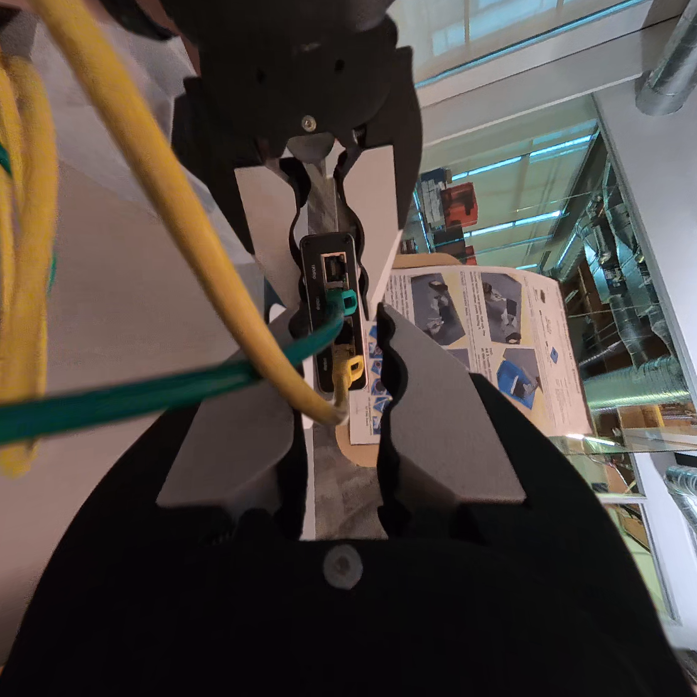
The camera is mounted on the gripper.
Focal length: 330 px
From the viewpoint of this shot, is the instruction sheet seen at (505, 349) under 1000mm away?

Yes.

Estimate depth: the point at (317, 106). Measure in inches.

About 5in.

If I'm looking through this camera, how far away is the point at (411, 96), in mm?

About 134mm.

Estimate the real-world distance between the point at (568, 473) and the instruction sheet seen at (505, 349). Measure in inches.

About 20in.

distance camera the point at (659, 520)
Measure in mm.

About 3109mm.

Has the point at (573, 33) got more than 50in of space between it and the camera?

Yes.

